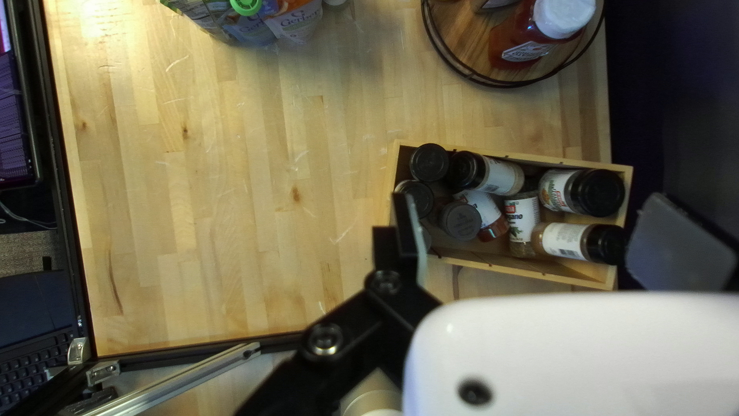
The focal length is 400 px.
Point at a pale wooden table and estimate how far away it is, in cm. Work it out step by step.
Location: (231, 231)
Edges: (70, 178), (607, 109)
Apparent span = √((607 - 70)² + (178 - 109)²) = 541 px
Actual span ≈ 76.4 cm
Depth = focal length × actual span / apparent span = 400 × 76.4 / 541 = 56.5 cm
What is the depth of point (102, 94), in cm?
55.0
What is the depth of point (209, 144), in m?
0.56
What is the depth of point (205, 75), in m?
0.56
